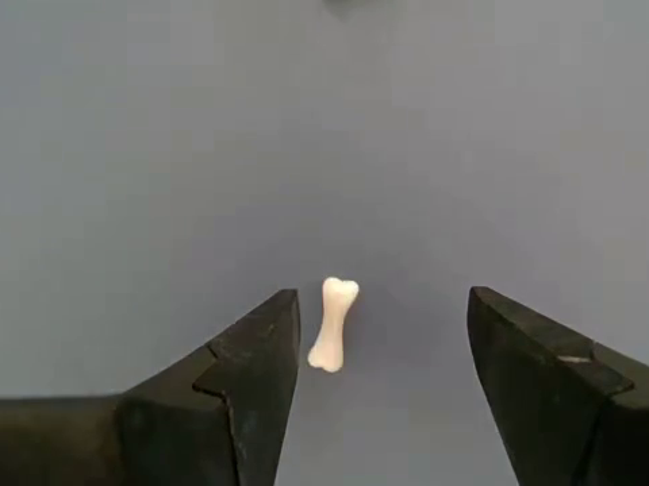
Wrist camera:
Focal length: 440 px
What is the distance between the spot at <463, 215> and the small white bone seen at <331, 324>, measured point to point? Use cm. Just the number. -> 4.8
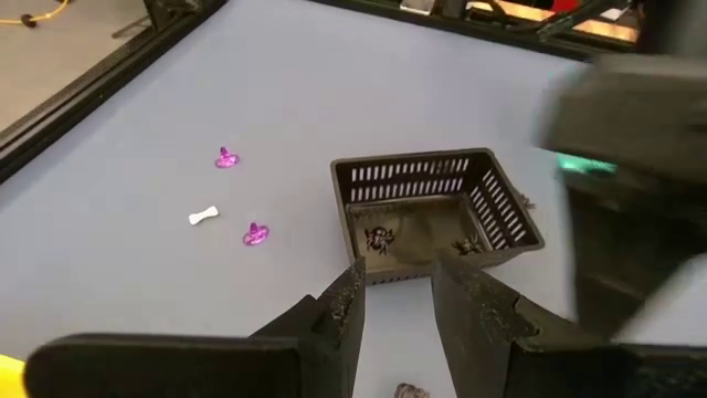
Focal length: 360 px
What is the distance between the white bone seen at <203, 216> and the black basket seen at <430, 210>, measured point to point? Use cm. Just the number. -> 21.5
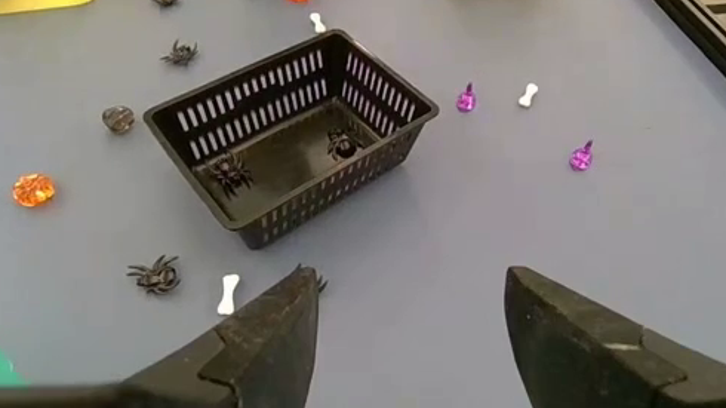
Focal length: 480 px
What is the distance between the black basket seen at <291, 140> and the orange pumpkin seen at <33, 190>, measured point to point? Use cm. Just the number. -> 17.4
